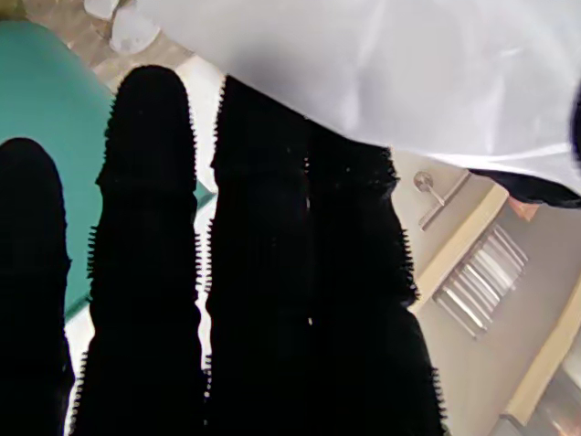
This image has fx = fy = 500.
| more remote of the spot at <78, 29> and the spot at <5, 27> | the spot at <78, 29> |
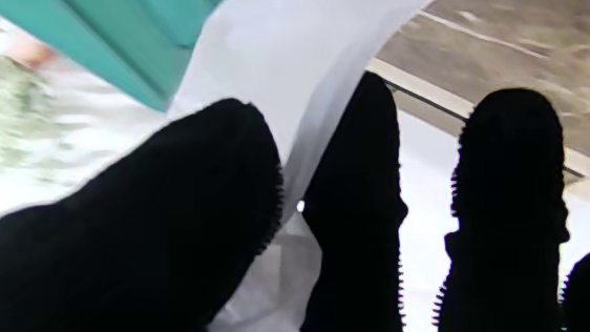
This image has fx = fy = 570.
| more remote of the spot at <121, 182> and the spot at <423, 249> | the spot at <423, 249> |
